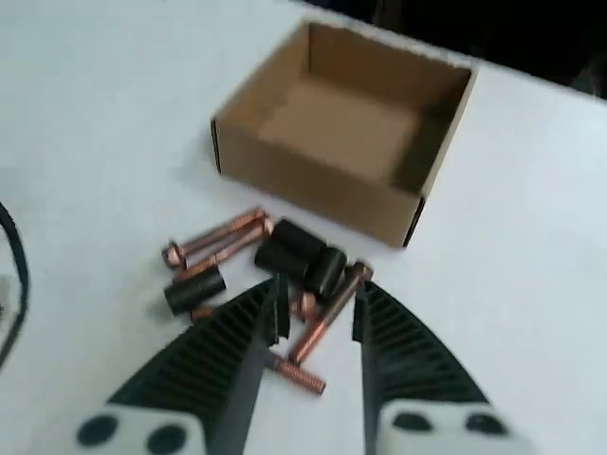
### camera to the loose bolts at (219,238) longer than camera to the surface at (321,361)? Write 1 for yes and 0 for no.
1

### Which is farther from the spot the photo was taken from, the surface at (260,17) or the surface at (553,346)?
the surface at (260,17)

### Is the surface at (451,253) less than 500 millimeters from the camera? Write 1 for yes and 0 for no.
1

